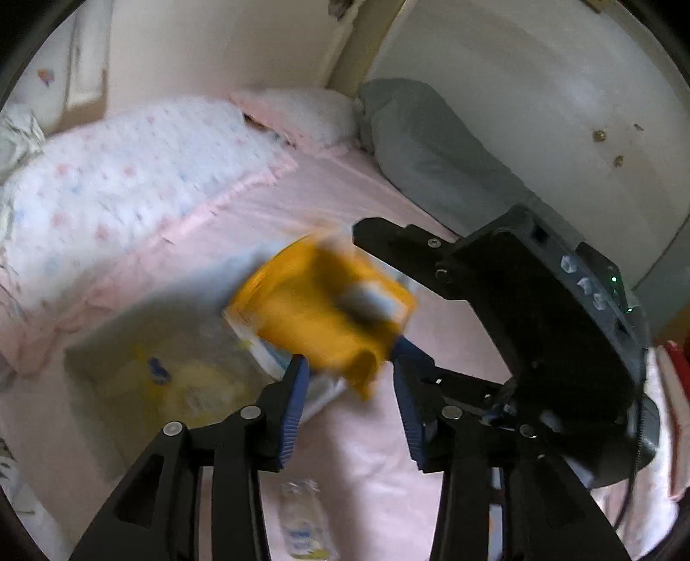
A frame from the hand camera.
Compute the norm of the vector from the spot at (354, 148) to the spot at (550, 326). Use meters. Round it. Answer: About 0.91 meters.
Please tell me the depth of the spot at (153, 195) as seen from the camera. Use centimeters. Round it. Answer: About 27 centimeters.
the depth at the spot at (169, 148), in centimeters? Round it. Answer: About 32 centimeters.
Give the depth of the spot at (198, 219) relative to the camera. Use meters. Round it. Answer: About 0.34 meters.
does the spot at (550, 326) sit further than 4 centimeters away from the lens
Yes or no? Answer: Yes.
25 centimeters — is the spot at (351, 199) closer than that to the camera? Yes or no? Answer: No.
